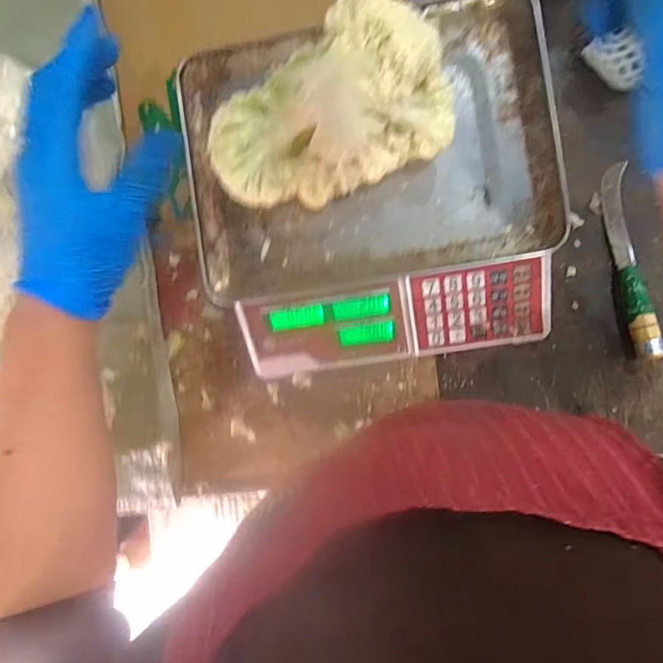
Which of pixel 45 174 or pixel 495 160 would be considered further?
pixel 495 160

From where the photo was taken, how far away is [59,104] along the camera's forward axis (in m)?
0.260

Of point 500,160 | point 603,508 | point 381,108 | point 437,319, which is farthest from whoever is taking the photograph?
point 437,319

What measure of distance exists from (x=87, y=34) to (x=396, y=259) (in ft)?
0.881

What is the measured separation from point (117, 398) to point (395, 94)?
1.454 feet

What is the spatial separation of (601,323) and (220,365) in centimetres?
42.1

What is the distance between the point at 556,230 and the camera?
1.303 feet

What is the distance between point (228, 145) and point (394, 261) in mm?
168

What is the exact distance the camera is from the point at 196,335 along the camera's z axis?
0.556 metres

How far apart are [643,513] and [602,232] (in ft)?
1.220

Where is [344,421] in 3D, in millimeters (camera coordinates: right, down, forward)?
(15, 101, 527)

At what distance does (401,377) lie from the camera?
0.514 meters

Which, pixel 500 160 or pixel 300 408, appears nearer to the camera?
pixel 500 160

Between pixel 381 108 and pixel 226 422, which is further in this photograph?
pixel 226 422

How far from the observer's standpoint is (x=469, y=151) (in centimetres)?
41.5

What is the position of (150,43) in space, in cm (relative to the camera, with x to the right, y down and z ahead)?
(-22.0, -35.0, 57.8)

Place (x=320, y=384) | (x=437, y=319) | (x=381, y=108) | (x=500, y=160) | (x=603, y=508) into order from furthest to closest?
(x=320, y=384) > (x=437, y=319) > (x=500, y=160) > (x=381, y=108) > (x=603, y=508)

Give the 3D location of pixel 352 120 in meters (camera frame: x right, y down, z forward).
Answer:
(0.016, -0.156, 0.347)

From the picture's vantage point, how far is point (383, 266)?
422mm

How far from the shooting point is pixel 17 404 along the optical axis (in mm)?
279

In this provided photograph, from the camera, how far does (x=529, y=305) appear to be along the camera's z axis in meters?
0.458

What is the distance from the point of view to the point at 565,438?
246mm

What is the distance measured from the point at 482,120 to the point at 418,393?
0.275 metres
